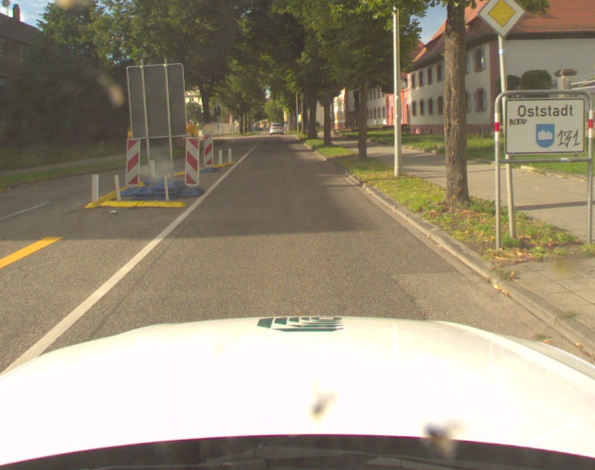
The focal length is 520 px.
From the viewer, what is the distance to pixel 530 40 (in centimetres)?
3406

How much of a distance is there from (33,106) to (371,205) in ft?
113

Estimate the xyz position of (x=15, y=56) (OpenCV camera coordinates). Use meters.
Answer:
(-24.09, -14.78, 41.55)

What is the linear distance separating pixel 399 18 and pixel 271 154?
39.4 ft

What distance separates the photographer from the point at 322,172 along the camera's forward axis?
51.9ft

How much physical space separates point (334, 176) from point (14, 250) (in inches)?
359

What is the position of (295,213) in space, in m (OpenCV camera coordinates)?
(-0.04, -0.39, 8.85)

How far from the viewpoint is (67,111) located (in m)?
35.6

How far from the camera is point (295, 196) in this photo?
10787 mm

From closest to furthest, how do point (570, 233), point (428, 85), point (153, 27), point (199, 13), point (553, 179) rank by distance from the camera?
point (570, 233), point (553, 179), point (153, 27), point (199, 13), point (428, 85)

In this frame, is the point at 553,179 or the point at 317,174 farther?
the point at 317,174

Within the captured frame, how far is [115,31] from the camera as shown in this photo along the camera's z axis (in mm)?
24836

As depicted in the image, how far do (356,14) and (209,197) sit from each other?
24.3 ft

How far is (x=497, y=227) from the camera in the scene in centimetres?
646

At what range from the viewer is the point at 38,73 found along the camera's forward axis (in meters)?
37.6

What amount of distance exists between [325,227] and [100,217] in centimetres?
383

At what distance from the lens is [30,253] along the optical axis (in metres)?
6.37

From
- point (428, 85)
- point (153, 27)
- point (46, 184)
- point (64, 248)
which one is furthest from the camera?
point (428, 85)

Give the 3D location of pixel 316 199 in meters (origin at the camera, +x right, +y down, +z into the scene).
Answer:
(0.37, -0.70, 10.26)

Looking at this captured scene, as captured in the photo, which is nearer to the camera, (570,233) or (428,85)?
(570,233)

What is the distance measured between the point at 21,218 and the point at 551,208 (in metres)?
8.43

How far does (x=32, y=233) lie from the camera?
738 centimetres

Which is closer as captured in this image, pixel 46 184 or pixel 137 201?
pixel 137 201
